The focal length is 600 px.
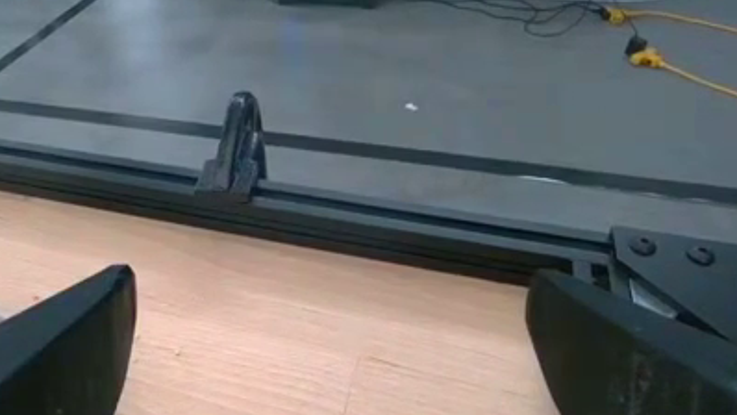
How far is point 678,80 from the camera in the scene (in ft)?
6.619

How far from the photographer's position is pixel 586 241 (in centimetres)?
26.7

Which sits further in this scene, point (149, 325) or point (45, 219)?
point (45, 219)

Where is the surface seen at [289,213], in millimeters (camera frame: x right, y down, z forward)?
(-37, 3, 272)

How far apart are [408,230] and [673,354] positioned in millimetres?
189

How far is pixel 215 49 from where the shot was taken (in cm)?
218.3

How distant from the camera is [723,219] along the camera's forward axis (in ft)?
4.962

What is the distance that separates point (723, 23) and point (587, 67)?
64.1 cm

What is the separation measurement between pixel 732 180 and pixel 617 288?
1.597m

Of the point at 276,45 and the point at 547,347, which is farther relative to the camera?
the point at 276,45

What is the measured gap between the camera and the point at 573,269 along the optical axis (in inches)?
10.16

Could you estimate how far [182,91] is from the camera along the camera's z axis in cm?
195.3

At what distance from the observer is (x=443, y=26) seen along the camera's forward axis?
2306 millimetres

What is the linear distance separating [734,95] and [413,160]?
40.26 inches

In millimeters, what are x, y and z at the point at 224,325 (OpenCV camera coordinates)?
(-58, 48, 237)

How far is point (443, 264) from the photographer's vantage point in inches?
10.52

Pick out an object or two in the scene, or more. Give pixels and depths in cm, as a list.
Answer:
- black frame rail (428,236): 26.7 cm

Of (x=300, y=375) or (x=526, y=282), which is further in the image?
(x=526, y=282)
